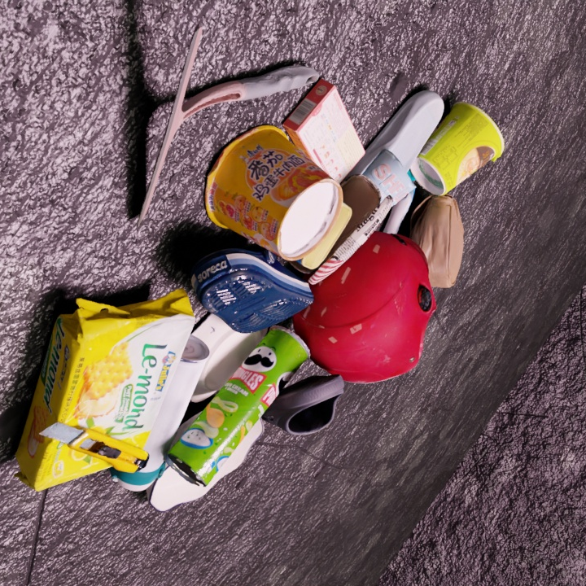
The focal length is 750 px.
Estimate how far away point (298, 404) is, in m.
1.089
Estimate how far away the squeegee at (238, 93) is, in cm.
78.3
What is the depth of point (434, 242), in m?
1.253
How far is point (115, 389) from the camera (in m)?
0.811
